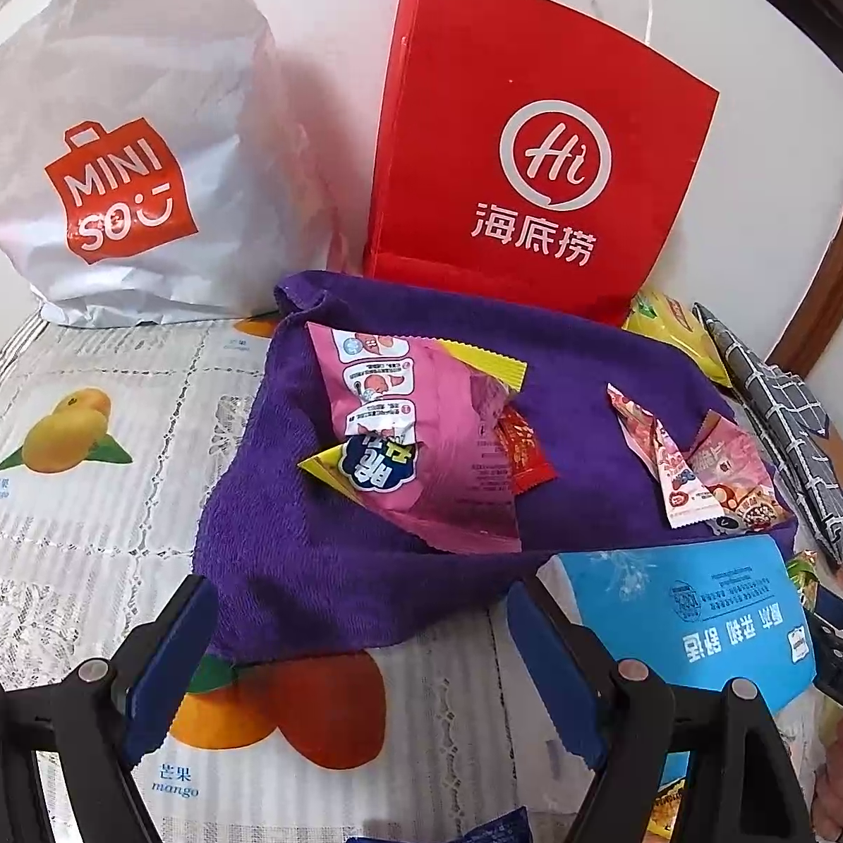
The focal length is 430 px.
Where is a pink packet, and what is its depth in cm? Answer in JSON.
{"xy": [423, 458], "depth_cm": 15.2}
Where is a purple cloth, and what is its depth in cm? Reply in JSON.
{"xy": [309, 573], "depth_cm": 13.5}
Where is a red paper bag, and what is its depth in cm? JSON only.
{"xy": [540, 142], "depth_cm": 20.8}
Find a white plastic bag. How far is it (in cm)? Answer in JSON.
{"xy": [141, 168], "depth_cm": 18.2}
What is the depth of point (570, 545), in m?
0.19
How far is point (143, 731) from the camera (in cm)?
6.2
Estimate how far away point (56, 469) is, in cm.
18.4
